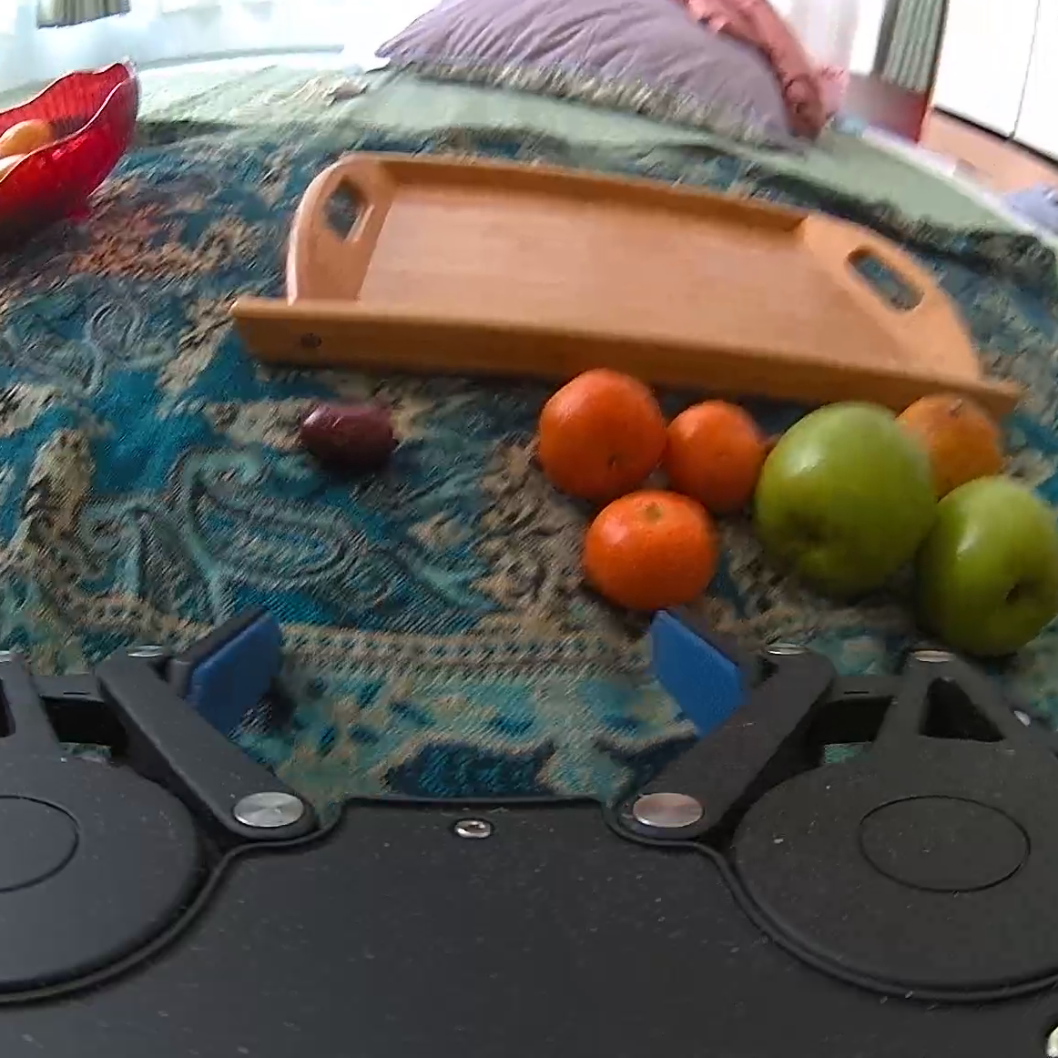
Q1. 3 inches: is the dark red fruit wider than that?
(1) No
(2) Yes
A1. 1

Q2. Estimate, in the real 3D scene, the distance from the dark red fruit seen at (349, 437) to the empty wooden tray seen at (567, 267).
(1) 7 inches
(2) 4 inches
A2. 1

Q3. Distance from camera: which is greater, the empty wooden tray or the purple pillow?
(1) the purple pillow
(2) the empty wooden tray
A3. 1

